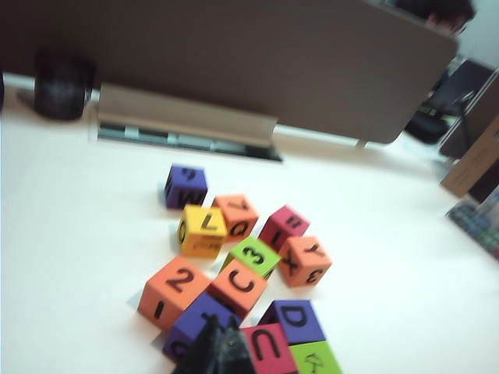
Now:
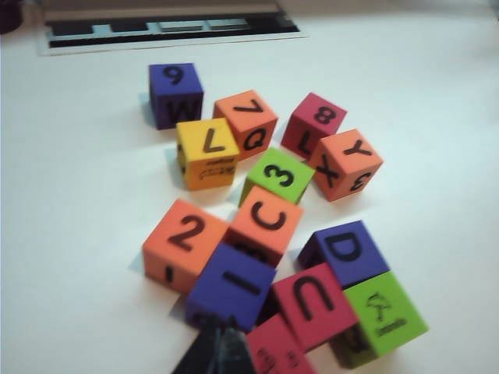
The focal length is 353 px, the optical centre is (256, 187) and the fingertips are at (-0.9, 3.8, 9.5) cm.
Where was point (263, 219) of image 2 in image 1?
[237, 282]
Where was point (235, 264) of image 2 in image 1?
[212, 309]
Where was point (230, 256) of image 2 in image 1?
[209, 302]
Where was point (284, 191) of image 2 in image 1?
[256, 267]
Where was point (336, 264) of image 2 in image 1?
[286, 326]
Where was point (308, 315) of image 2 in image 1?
[260, 356]
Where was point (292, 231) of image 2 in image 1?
[258, 297]
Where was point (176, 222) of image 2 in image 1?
[174, 271]
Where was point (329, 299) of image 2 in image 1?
[277, 349]
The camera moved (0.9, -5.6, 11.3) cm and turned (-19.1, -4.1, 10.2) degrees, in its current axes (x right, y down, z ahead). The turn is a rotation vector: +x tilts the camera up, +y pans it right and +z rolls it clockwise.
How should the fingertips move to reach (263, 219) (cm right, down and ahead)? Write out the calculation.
In image 1: (237, 282)
Lens distortion: small
With the camera's turn undone = (237, 282) rotated by (19.1, 4.1, -10.2) degrees = (269, 162)
Disparity in y = 162 − 219 = -57 px
Pixels from centre = 162 − 187 = -25 px
Depth = (focal length × move down − pixels from centre × move ahead) ÷ disparity = (353 × (-5.6) − (-25) × 11.3) ÷ (-57) = (-1976.8 − (-282.5)) ÷ (-57) = -1694.3 ÷ (-57) = 29.7 cm
Right of the camera = (x − centre x) × depth ÷ focal length = (263 − 256) × 29.7 ÷ 353 = 0.6 cm
Down from the camera = (y − centre y) × depth ÷ focal length = (219 − 187) × 29.7 ÷ 353 = 2.7 cm
From the fingertips = (right, down, depth) − fingertips = (0.6, 2.7, 29.7) − (-0.9, 3.8, 9.5) = (1.5, -1.1, 20.2) cm
Would the fingertips close on that exact spot? no
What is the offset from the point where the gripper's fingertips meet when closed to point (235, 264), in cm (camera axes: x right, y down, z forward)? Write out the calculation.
In image 1: (212, 309)
Lens distortion: small
With the camera's turn undone = (212, 309) rotated by (19.1, 4.1, -10.2) degrees = (250, 190)
Disparity in y = 190 − 264 = -74 px
Pixels from centre = 190 − 187 = 3 px
Depth = (focal length × move down − pixels from centre × move ahead) ÷ disparity = (353 × (-5.6) − 3 × 11.3) ÷ (-74) = (-1976.8 − 33.9) ÷ (-74) = -2010.7 ÷ (-74) = 27.2 cm
Right of the camera = (x − centre x) × depth ÷ focal length = (235 − 256) × 27.2 ÷ 353 = -1.6 cm
Down from the camera = (y − centre y) × depth ÷ focal length = (264 − 187) × 27.2 ÷ 353 = 5.9 cm
From the fingertips = (right, down, depth) − fingertips = (-1.6, 5.9, 27.2) − (-0.9, 3.8, 9.5) = (-0.7, 2.1, 17.7) cm
Would the fingertips close on that exact spot? no
